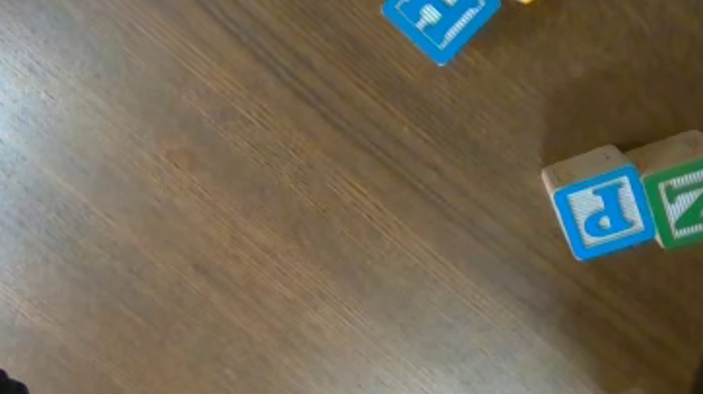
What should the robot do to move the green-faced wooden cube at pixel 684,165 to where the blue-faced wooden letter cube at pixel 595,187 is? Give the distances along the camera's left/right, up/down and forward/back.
28 mm to the left, 7 mm down and 7 mm forward.
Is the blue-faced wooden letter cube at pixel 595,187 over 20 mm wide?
Yep.
